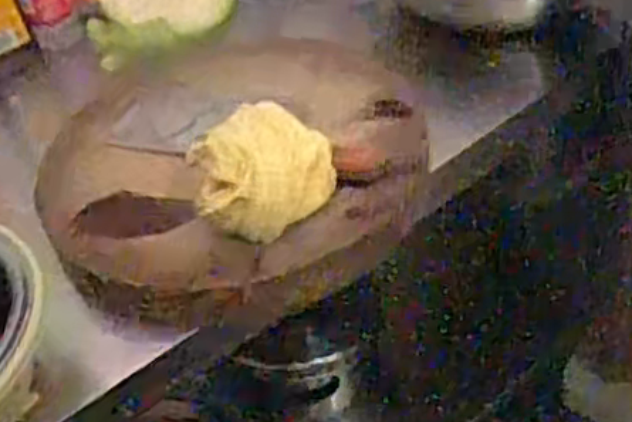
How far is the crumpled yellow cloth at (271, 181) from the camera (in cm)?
79.1
